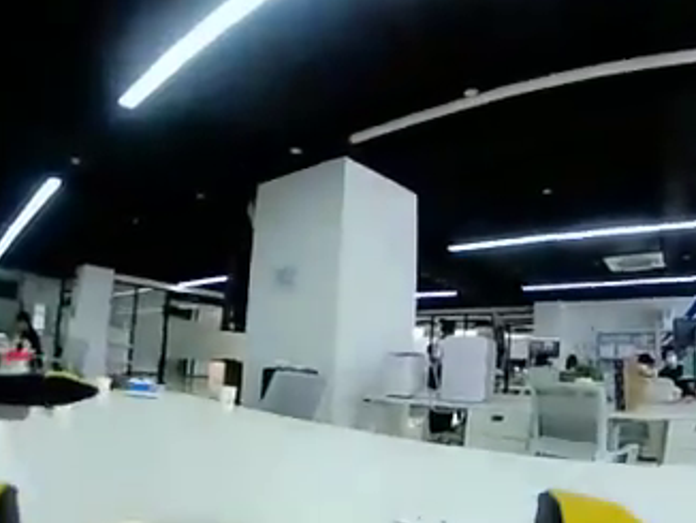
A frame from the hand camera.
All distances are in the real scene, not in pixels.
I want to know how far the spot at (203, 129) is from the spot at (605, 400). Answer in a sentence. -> The distance of the spot at (203, 129) from the spot at (605, 400) is about 3.37 metres.
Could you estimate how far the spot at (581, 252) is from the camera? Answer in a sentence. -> From the viewpoint of this photo, the spot at (581, 252) is 5.61 metres away.
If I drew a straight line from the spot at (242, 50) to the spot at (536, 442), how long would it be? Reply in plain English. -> Straight-line distance, the spot at (242, 50) to the spot at (536, 442): 2.88 metres.
